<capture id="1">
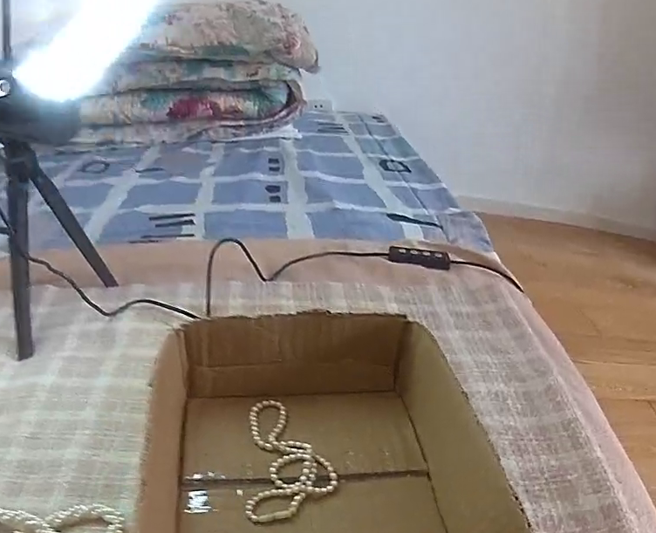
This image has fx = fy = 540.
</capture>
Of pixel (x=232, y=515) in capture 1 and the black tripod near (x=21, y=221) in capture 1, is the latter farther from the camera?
yep
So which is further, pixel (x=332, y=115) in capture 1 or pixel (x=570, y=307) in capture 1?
pixel (x=332, y=115) in capture 1
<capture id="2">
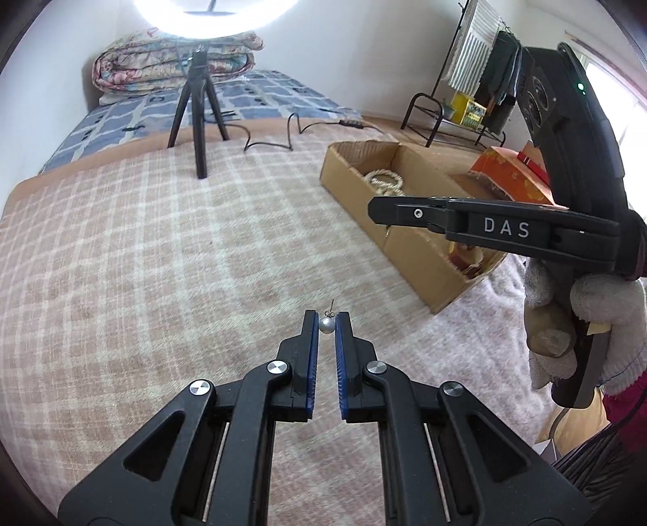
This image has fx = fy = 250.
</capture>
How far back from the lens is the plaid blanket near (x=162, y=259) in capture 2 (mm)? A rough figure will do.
222 mm
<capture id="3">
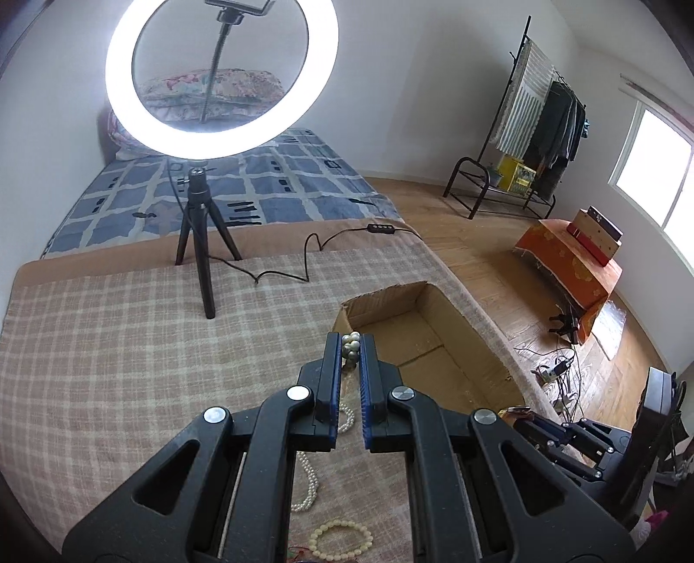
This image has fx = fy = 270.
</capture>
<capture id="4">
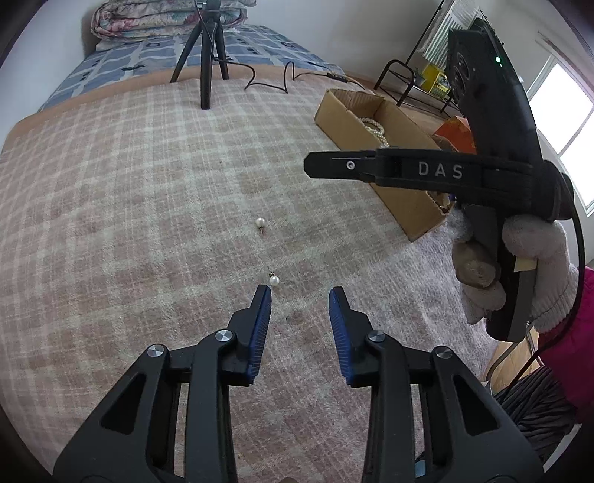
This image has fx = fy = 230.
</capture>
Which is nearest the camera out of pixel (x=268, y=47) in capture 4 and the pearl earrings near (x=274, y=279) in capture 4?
the pearl earrings near (x=274, y=279) in capture 4
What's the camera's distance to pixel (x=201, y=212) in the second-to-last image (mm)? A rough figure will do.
309 mm
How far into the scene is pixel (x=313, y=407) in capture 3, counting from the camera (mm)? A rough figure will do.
75 mm
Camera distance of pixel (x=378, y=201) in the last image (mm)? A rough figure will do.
292 mm
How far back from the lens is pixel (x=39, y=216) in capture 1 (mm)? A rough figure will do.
739 mm
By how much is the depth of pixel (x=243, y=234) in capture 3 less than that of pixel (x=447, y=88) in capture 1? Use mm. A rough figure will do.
1132 mm
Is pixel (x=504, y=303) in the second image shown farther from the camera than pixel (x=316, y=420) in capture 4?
yep
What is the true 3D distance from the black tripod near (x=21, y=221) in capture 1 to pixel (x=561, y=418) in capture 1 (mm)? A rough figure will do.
473 mm
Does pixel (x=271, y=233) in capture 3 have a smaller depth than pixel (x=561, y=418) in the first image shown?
nope
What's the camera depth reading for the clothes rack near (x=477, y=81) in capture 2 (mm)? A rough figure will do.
1472 mm
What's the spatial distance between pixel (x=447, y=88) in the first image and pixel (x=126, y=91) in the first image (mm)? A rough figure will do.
979 mm
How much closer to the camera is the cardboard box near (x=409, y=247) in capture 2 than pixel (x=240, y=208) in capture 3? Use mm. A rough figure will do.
345 mm
